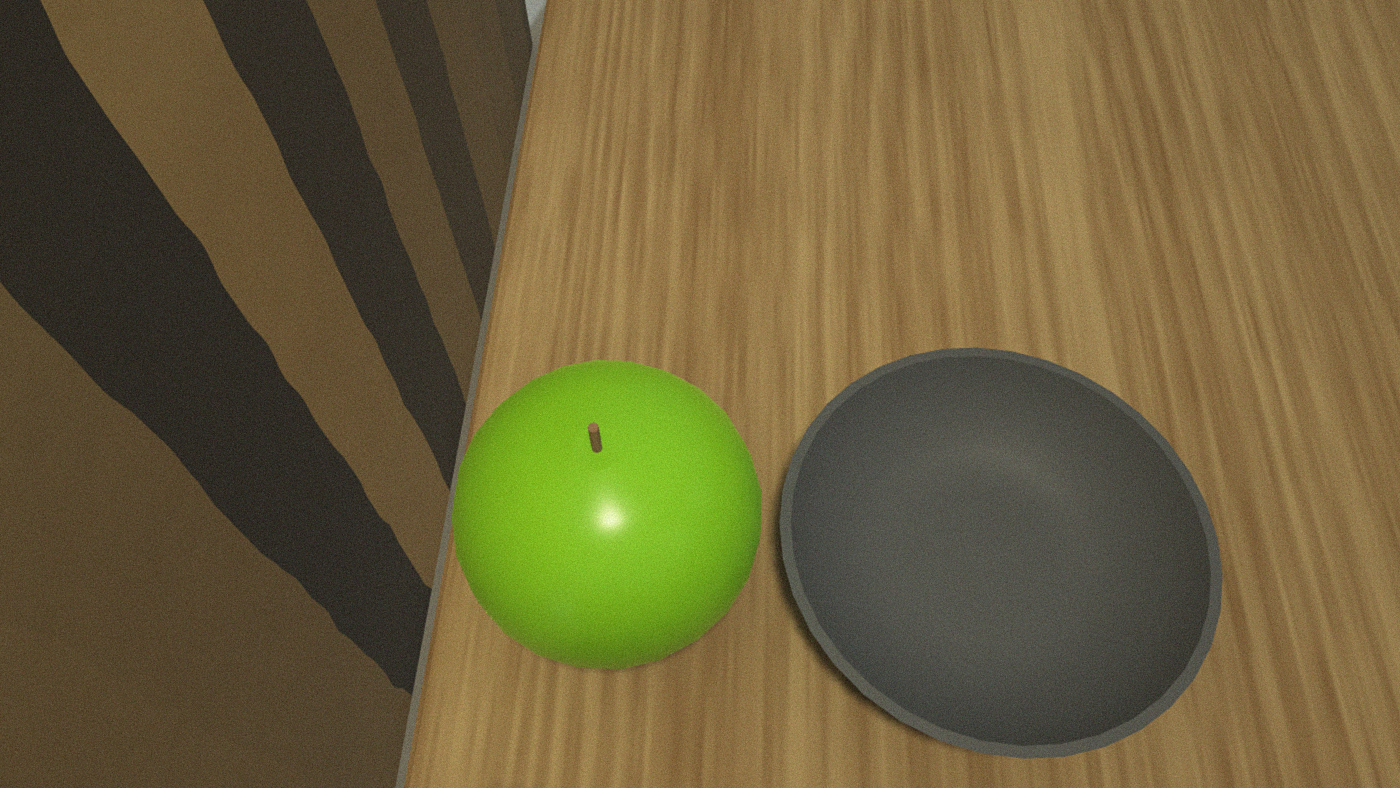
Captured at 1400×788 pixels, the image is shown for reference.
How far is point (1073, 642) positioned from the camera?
0.939 feet

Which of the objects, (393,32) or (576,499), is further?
(393,32)

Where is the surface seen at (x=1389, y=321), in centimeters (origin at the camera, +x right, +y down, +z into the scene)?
(23.3, -2.5, 34.7)

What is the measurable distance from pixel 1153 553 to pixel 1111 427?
0.124 ft

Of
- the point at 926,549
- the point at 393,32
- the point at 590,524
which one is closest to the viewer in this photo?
the point at 590,524

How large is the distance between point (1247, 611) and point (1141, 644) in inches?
1.73

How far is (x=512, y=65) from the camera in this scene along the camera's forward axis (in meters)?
1.286

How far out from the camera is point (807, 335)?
13.53 inches

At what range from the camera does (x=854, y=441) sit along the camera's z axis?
1.002 ft

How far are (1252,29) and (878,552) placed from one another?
28.7cm

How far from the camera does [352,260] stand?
76.7 centimetres

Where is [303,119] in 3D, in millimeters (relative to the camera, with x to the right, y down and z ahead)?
(-259, -179, 669)

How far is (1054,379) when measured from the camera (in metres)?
0.304

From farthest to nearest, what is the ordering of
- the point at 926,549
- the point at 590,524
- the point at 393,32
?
the point at 393,32 > the point at 926,549 > the point at 590,524

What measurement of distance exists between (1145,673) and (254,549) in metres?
0.527

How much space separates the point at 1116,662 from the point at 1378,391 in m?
0.142

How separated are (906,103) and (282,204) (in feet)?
1.382

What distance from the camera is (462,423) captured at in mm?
1112

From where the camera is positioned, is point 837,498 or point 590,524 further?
point 837,498

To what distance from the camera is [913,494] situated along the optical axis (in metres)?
0.310

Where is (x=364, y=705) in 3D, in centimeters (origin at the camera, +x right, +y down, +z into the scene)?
(-27.3, 25.4, 83.4)

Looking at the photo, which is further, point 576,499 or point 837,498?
point 837,498

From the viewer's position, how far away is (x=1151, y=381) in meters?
0.335
